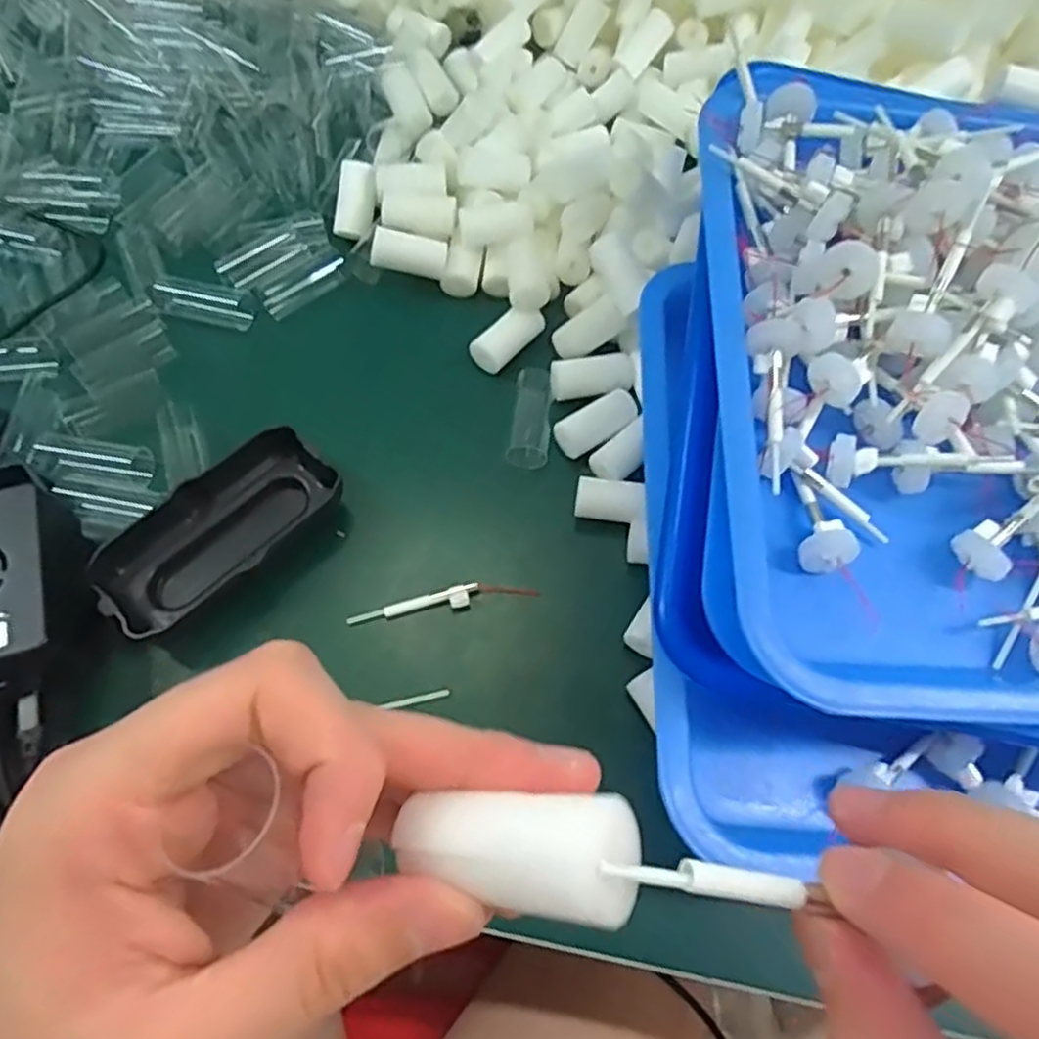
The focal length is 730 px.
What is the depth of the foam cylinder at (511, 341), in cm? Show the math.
Endpoints: (478, 367), (538, 311)
Actual span: about 4.5 cm
Span in pixels = sqrt((538 - 478)^2 + (367 - 311)^2) = 82 px
Depth = focal length * actual span / span in pixels = 730 * 4.5 / 82 = 40.1 cm
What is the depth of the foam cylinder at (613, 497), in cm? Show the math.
Endpoints: (575, 496), (643, 504)
Actual span: about 3.3 cm
Span in pixels = sqrt((643 - 575)^2 + (504 - 496)^2) = 68 px
Depth = focal length * actual span / span in pixels = 730 * 3.3 / 68 = 35.4 cm
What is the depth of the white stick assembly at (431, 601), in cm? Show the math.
Endpoints: (347, 624), (534, 589)
Actual span: about 8.9 cm
Span in pixels = sqrt((534 - 347)^2 + (624 - 589)^2) = 190 px
Depth = focal length * actual span / span in pixels = 730 * 8.9 / 190 = 34.2 cm
